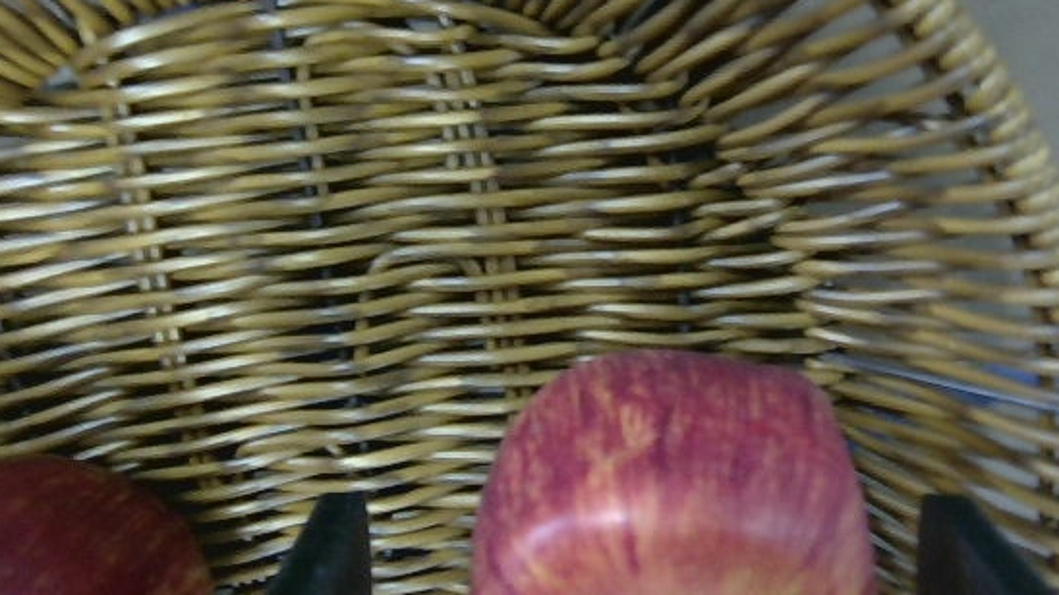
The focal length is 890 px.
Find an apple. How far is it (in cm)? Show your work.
Position in the image: (671, 538)
Endpoints: (478, 519), (866, 519)
Span in the image = 866 - 478 = 388 px
True span: about 6.0 cm
Depth = focal length * true span / span in the image = 890 * 6.0 / 388 = 13.8 cm
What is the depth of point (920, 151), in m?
0.172
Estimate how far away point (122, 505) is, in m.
0.174
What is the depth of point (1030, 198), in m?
0.160
